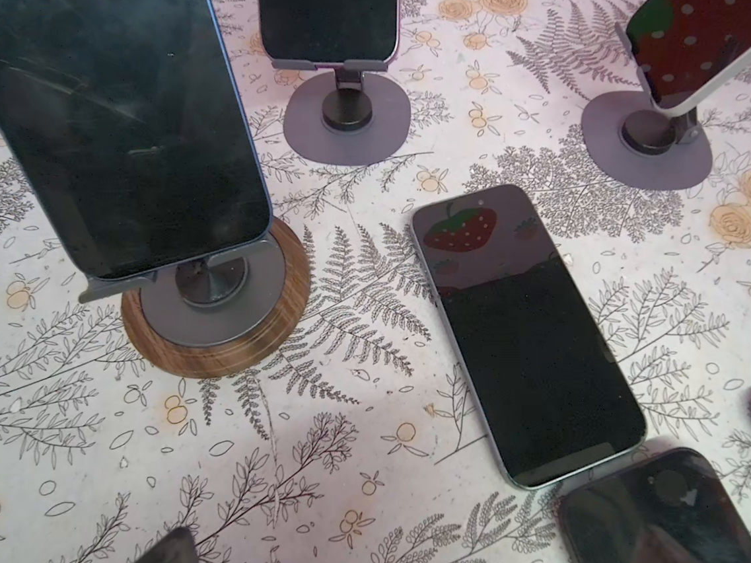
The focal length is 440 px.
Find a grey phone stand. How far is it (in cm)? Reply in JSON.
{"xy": [345, 122], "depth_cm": 28.4}
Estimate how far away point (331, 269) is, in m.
0.24
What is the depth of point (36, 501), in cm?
18.9
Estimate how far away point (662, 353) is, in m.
0.23
